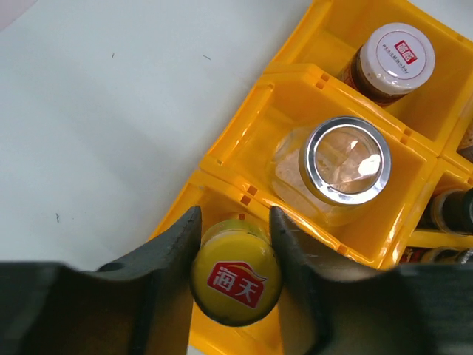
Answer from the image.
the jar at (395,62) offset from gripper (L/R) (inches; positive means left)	-5.2
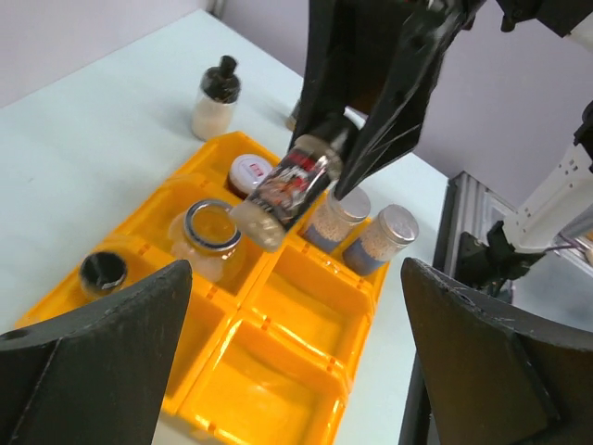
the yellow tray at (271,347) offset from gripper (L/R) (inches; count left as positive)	+1.2
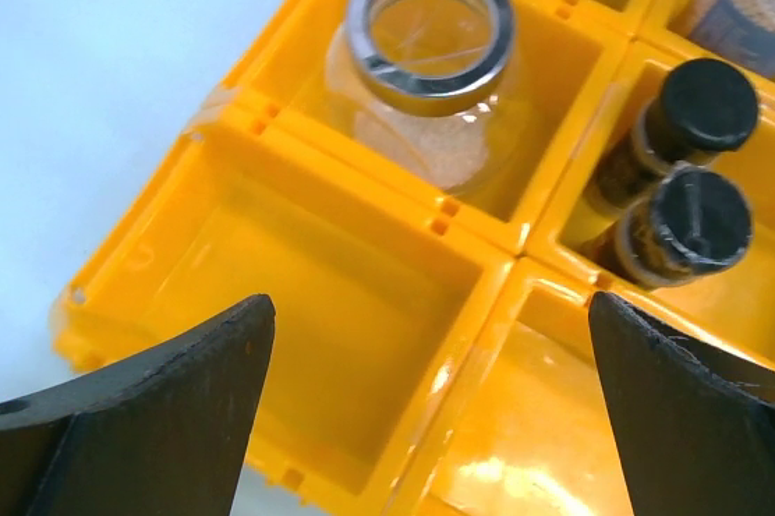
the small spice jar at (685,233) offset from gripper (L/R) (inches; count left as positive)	-3.7
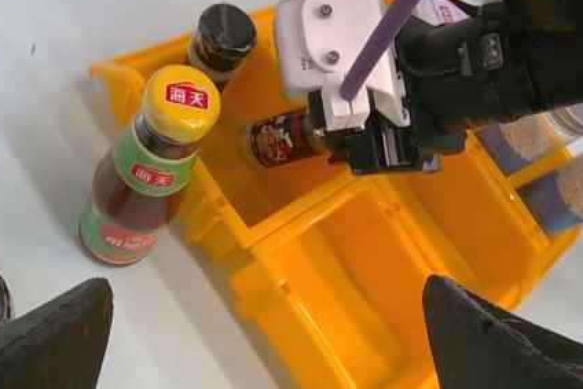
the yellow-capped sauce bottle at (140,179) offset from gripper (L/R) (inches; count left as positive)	+2.5
